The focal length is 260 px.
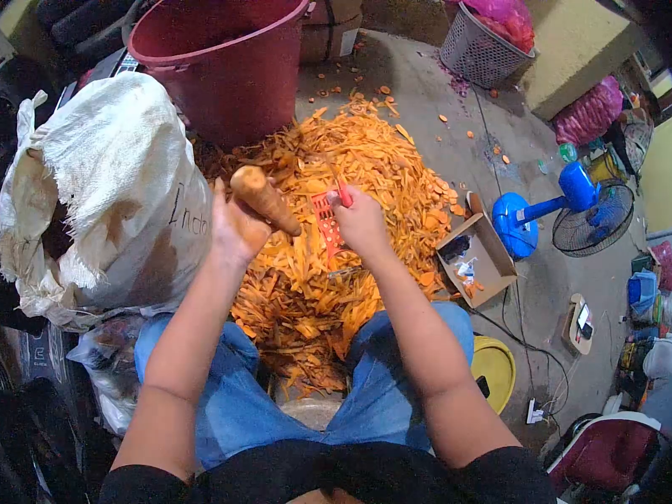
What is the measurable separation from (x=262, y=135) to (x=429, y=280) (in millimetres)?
736

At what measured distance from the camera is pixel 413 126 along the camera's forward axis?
97.4cm

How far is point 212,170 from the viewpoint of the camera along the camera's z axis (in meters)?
0.784

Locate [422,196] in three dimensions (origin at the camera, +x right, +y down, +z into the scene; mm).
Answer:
(293, -186, 828)

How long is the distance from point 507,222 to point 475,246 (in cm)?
24.9

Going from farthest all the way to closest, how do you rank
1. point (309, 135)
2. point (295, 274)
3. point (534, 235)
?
point (534, 235)
point (309, 135)
point (295, 274)

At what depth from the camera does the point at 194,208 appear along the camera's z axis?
479 millimetres

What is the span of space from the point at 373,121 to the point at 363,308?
2.169 ft

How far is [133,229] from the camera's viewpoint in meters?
0.278

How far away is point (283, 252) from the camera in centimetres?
59.2

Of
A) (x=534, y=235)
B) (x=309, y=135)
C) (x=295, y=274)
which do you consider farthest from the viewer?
(x=534, y=235)

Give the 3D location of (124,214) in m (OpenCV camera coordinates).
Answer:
(-0.278, -0.052, 0.256)

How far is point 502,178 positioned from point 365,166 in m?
0.804

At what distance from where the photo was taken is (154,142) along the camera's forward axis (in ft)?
0.869

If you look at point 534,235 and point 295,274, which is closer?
point 295,274

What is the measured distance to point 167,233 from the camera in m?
0.390

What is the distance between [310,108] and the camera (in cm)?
88.8

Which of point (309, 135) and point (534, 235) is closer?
point (309, 135)

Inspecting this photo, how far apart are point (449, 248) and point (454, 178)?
331mm

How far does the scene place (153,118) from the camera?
253mm

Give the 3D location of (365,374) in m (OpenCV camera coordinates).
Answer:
(0.058, 0.223, 0.436)

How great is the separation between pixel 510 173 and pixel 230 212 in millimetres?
1306
